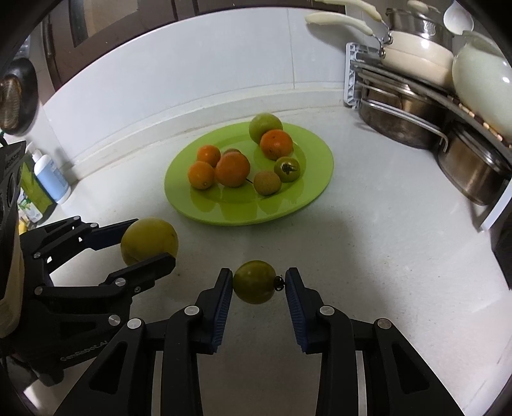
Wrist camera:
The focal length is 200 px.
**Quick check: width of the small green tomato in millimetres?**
29 mm

